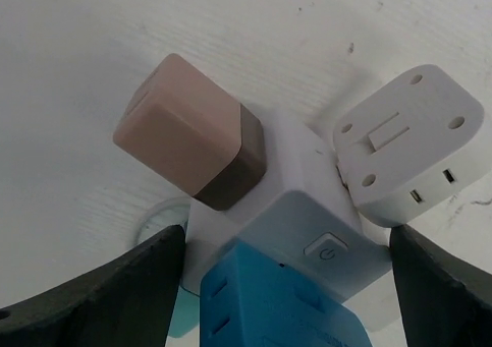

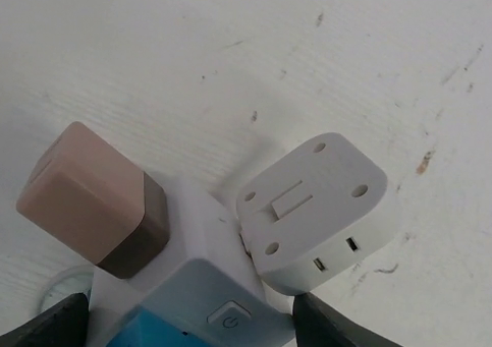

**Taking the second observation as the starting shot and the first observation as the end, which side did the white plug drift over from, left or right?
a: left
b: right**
a

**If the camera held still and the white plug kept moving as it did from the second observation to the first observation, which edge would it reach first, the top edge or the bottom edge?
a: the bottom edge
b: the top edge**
b

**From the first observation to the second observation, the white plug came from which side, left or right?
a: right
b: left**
a

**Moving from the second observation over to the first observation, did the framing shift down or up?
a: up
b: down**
b

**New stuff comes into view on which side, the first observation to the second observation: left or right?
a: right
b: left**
a

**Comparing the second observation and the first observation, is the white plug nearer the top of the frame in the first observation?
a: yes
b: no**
a

